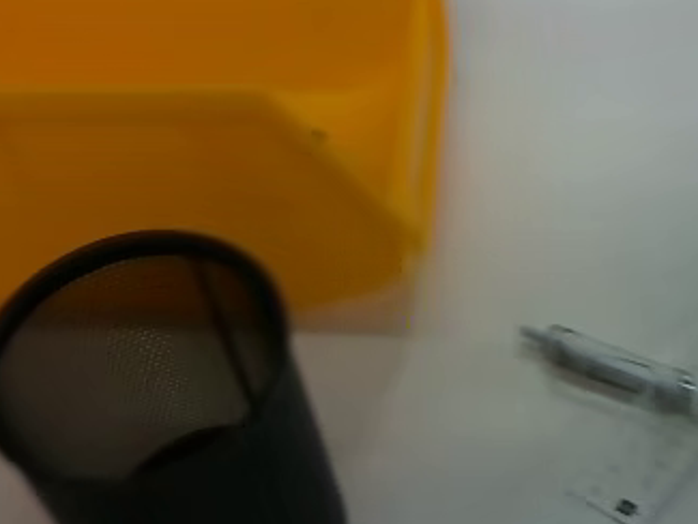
From where this photo was taken, how far away is the spot at (142, 383)? Tell me briefly. Answer: 0.406 m.
Estimate, in the real 3D scene, the distance from the spot at (196, 220) to the spot at (492, 426). Tell me briefly. Answer: Looks like 0.119 m.
Need depth of the spot at (192, 404) from the camera. Tell me briefly. Answer: I'd say 0.422 m.
I want to know how far the spot at (492, 426) is from the camera. Tell me briefly. Answer: Around 0.431 m.
Is the spot at (295, 181) at a shallower depth than the spot at (340, 78)? Answer: yes
In this picture, how far from the camera is the spot at (514, 44)? Tell me briefly. Answer: Estimated at 0.552 m.
